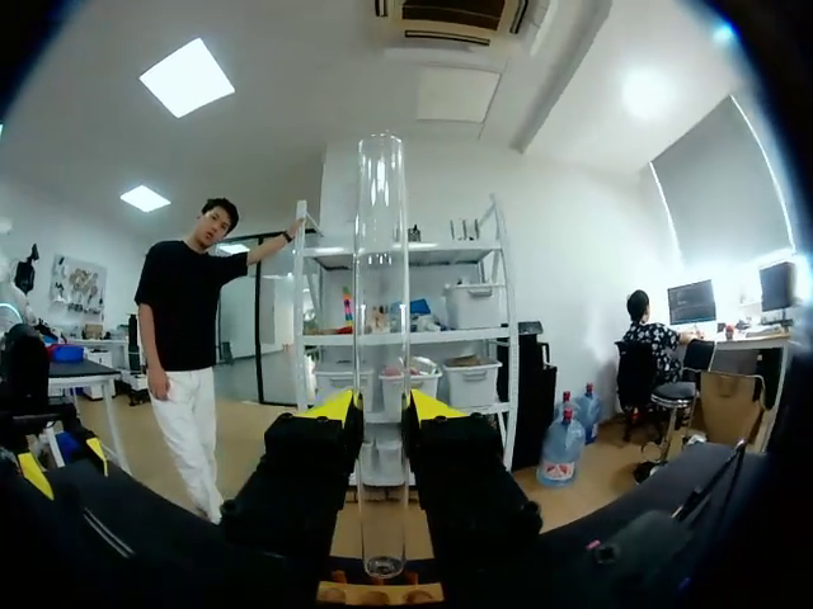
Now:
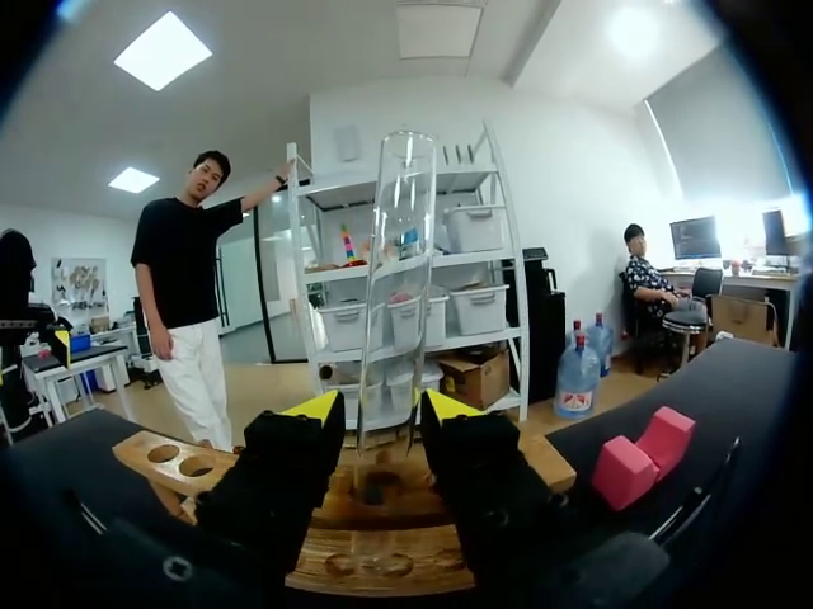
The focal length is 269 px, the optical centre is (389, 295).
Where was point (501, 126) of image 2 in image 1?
[509, 194]
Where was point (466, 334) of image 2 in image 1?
[456, 407]
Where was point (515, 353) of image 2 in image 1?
[502, 426]
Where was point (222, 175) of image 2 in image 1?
[231, 224]
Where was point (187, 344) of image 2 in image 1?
[183, 388]
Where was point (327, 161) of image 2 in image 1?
[334, 217]
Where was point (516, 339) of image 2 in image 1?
[504, 413]
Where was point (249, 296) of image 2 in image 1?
[244, 330]
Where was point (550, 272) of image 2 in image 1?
[544, 345]
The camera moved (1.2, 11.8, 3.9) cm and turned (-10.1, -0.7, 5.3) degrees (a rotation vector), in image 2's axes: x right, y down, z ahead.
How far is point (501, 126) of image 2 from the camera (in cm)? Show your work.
Same point in image 1: (509, 194)
Lens distortion: too large to triangulate
Depth by eye ≈ 165.8 cm
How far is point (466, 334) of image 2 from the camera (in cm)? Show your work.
Same point in image 1: (456, 407)
Lens distortion: too large to triangulate
Depth by eye ≈ 131.0 cm
